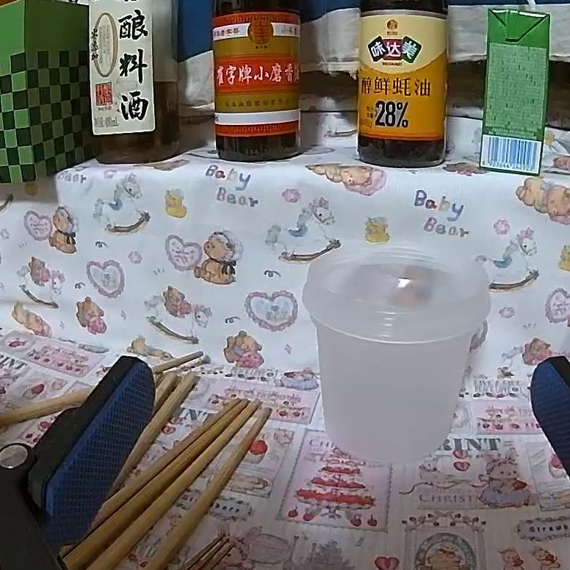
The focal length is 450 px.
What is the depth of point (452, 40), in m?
0.320
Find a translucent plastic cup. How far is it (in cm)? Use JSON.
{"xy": [395, 315], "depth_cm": 19.4}
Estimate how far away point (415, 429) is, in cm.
22.2
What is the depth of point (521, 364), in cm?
30.8
